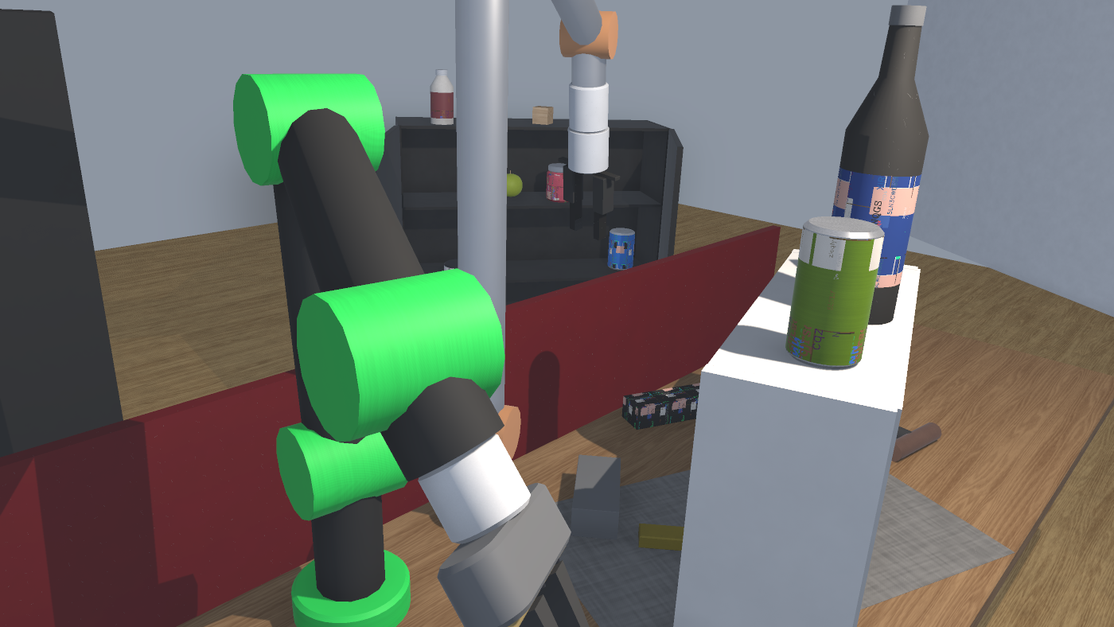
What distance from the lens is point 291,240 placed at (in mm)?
646

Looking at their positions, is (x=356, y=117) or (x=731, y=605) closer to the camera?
(x=356, y=117)

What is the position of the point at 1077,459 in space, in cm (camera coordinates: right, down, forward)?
(76.9, 21.6, 115.9)

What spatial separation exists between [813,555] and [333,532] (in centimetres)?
42.8

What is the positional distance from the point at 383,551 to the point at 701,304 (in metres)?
1.030

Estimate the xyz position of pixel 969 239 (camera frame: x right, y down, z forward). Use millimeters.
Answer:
(2612, -466, 4970)

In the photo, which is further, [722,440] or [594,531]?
[594,531]

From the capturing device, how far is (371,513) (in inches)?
28.78

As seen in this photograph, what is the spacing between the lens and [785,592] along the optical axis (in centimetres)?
69.6

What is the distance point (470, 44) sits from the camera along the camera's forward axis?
73.5cm

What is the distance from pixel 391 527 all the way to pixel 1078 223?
14.733ft

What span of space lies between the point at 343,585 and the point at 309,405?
0.606 ft

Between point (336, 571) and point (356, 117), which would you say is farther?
point (336, 571)

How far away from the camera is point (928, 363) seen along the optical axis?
4.748ft

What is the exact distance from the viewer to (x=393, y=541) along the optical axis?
2.926 feet

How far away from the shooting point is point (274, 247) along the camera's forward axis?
4.657 m

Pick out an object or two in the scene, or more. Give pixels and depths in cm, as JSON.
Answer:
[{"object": "bottle", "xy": [887, 156], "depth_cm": 73.6}]

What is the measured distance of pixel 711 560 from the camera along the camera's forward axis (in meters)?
0.719
